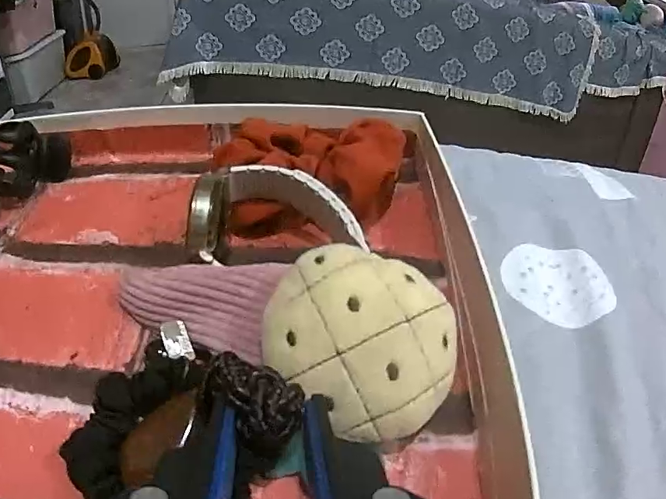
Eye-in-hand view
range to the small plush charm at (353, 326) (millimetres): 130
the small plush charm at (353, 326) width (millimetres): 61
